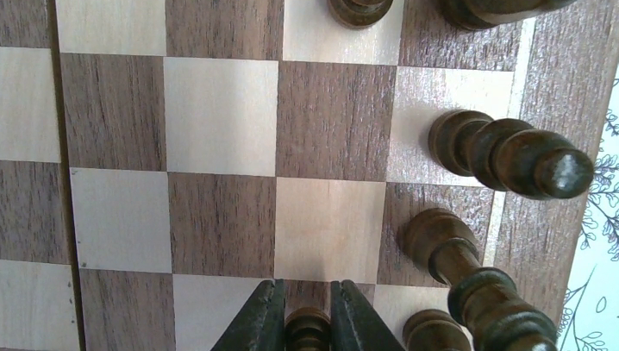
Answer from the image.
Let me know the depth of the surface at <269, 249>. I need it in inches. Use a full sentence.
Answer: Relative to the camera, the surface at <269, 249> sits at a depth of 4.2in.
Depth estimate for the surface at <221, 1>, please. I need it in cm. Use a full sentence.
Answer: The surface at <221, 1> lies at roughly 9.1cm from the camera.
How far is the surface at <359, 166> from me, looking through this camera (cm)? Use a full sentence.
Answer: In camera coordinates, the surface at <359, 166> has a depth of 10.1cm.
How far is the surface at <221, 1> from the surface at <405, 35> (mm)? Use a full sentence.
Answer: The Euclidean distance from the surface at <221, 1> to the surface at <405, 35> measures 47mm.
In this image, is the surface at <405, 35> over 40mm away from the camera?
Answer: Yes
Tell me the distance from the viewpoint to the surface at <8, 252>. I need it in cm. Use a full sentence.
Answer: Along the camera's viewing axis, the surface at <8, 252> is 10.9cm out.
